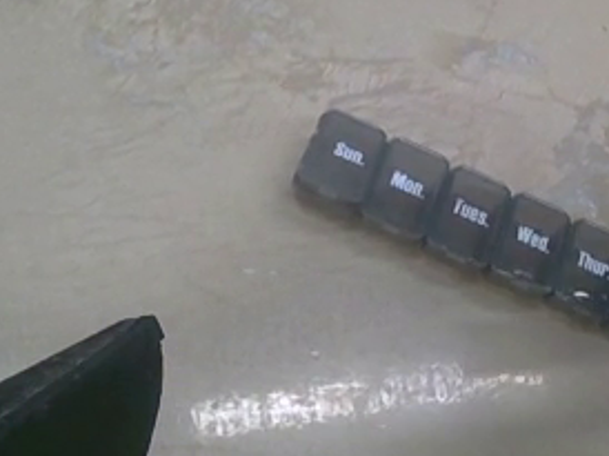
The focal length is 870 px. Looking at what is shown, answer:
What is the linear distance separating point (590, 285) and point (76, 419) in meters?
0.268

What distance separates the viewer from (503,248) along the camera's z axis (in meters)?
0.346

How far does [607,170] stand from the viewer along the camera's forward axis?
393 mm

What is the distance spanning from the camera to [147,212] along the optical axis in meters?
0.351

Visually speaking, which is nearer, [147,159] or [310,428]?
[310,428]

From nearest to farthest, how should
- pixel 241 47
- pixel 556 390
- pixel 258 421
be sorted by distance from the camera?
pixel 258 421 → pixel 556 390 → pixel 241 47

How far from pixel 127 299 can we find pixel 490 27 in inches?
8.24

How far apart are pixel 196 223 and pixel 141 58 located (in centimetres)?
7.6

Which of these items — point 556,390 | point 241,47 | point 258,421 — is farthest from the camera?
point 241,47

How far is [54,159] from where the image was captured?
353 millimetres

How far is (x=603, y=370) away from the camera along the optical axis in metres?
0.358

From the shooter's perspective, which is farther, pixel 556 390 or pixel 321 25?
pixel 321 25

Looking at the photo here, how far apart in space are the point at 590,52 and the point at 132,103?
0.220 m

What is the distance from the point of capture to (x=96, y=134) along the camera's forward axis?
359mm

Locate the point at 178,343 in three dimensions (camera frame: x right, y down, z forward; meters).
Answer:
(-0.045, 0.043, 0.335)

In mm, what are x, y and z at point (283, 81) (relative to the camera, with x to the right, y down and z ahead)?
(-8, -64, 381)

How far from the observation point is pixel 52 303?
1.095ft

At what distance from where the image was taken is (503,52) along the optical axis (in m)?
0.407

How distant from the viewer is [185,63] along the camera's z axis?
1.235 ft

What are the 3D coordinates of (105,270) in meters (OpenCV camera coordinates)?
(-0.072, 0.015, 0.341)

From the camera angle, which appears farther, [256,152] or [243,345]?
[256,152]

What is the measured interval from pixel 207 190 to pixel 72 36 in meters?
0.085

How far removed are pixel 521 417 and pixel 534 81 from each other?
0.160m
